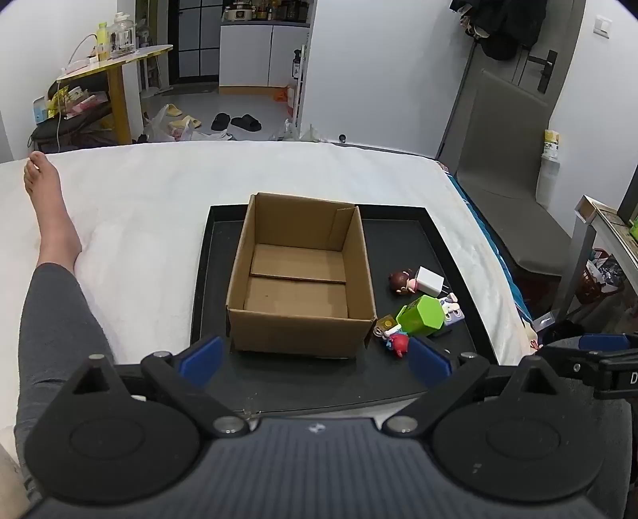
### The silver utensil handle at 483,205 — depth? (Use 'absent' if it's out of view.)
absent

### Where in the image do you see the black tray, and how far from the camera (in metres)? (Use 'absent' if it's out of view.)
403,230, 0.551 m

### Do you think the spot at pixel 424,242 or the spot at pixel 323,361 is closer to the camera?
The spot at pixel 323,361 sits closer.

